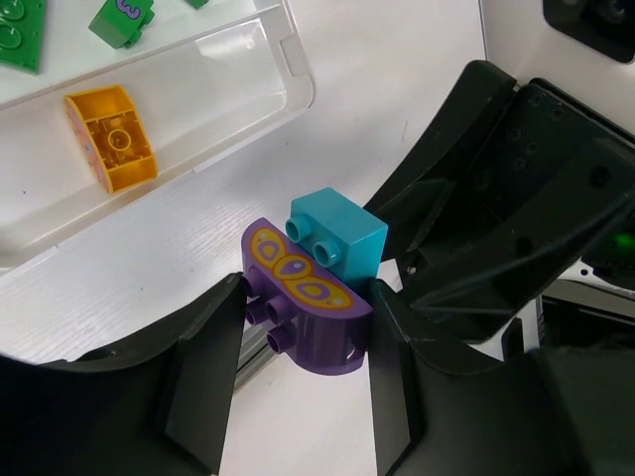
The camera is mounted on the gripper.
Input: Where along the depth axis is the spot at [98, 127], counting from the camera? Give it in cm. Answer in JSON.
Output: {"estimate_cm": 23.2}
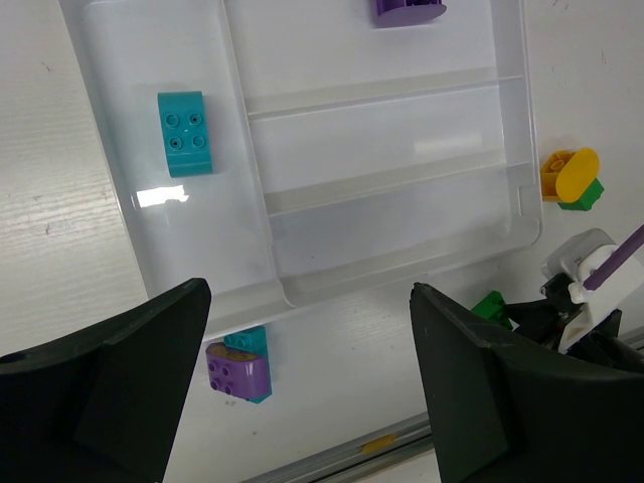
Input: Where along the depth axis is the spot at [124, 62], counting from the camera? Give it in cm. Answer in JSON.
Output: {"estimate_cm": 30.1}
